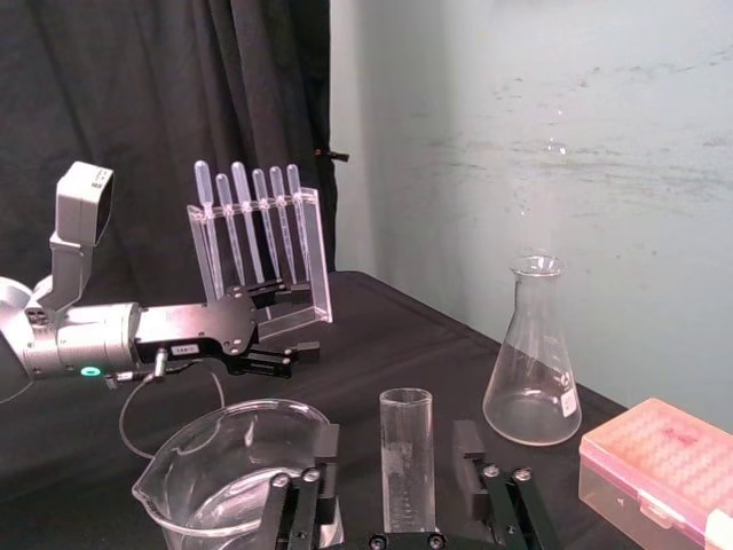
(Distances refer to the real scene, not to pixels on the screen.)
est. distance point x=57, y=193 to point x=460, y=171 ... 80.2 centimeters
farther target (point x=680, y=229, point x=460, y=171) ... Point x=460, y=171
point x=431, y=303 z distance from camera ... 118.5 centimeters
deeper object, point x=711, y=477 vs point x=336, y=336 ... Point x=336, y=336
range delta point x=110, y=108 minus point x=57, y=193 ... 76.5 centimeters
